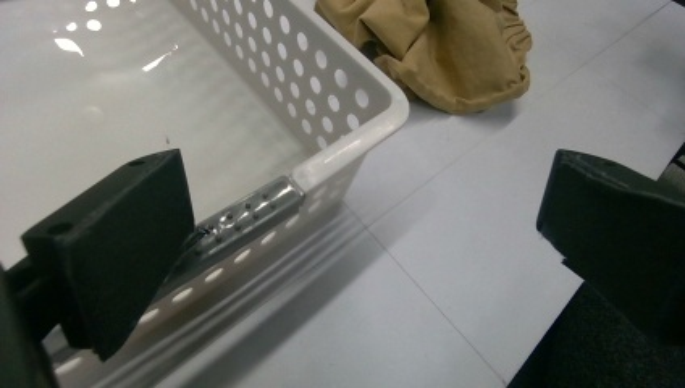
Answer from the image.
The camera is separated from the tan cloth seen at x=437, y=49 by 27.6cm.
Measured point to point, the tan cloth seen at x=437, y=49 and point x=217, y=36 are 16.5cm apart.
The z-distance from the camera to point x=217, y=36 is 24.2cm.
The z-distance from the camera to point x=503, y=369 is 17.8cm.
The scene depth at point x=563, y=50 is 35.0cm.
The distance from the camera to point x=671, y=201 comes out to 6.0cm.
From point x=322, y=134 to point x=220, y=41 it is 11.2cm.
Weighing point x=228, y=81 against point x=322, y=134 for camera distance, the nearer is point x=322, y=134.
